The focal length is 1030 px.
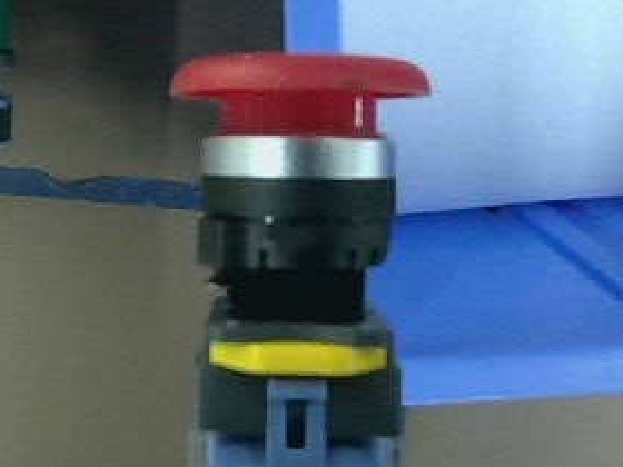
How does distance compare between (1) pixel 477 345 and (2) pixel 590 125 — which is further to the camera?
(2) pixel 590 125

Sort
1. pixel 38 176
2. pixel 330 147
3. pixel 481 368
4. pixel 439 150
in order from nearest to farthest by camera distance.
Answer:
pixel 330 147, pixel 481 368, pixel 439 150, pixel 38 176

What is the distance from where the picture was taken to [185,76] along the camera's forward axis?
0.499 feet

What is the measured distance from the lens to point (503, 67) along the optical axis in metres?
0.33

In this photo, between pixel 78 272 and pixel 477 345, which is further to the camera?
pixel 78 272

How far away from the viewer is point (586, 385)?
24.4cm

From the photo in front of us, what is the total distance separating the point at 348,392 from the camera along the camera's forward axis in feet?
0.48

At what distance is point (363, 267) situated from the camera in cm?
14.5

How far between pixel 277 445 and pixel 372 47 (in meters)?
0.20

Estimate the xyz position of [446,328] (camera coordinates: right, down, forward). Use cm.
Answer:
(3.3, 2.3, 26.0)

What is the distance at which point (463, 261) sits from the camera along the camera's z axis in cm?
30.6

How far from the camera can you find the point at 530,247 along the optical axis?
31.6cm

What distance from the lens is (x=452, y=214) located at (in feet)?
1.15

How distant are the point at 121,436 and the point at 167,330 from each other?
0.151 ft

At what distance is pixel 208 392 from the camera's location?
0.478 feet

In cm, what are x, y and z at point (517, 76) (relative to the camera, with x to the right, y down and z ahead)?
(6.5, -5.0, 33.4)

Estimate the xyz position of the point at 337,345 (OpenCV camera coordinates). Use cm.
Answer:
(0.3, 1.5, 14.2)

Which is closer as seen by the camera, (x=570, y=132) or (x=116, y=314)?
(x=570, y=132)

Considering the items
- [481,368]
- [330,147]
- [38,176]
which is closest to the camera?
[330,147]

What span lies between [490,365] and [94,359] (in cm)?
18.2

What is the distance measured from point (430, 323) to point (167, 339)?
0.467 feet

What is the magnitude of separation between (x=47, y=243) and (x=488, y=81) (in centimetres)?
16.2

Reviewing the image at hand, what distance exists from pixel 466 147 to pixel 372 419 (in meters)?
0.20
